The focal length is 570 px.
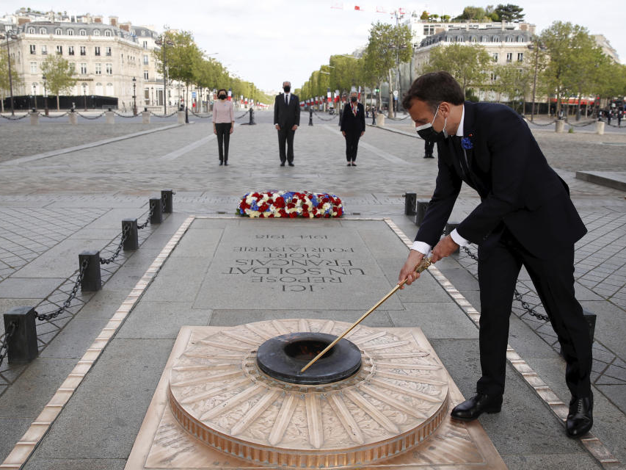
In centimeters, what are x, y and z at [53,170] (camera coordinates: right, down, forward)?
(-630, -156, 1381)

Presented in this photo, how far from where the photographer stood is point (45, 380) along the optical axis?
11.5 ft

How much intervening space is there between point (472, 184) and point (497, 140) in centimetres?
35

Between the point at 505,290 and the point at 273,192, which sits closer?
the point at 505,290

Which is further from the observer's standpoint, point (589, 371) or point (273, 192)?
point (273, 192)

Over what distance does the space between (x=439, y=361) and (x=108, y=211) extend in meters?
6.85

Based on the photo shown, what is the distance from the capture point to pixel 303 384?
9.85 feet

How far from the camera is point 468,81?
204 ft

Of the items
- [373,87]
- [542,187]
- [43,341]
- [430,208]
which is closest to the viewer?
[542,187]

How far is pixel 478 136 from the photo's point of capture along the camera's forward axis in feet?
8.96

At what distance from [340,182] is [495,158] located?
391 inches

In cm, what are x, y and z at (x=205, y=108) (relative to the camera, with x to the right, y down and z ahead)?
(-1472, -1738, 7846)

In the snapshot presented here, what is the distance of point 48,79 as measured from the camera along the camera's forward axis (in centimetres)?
6797

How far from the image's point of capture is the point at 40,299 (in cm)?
495

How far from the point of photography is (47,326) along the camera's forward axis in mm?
4383

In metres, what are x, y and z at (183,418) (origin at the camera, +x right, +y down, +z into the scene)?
(-0.64, 0.91, 2.83)

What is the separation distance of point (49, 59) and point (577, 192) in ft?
238

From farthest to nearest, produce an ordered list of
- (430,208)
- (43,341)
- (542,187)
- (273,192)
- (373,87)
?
(373,87) > (273,192) > (43,341) > (430,208) > (542,187)

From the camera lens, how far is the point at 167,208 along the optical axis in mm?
8744

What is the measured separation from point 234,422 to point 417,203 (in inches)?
222

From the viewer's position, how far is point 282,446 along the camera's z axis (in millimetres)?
2543

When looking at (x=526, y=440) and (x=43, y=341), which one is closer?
(x=526, y=440)

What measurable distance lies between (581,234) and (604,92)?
7235 centimetres
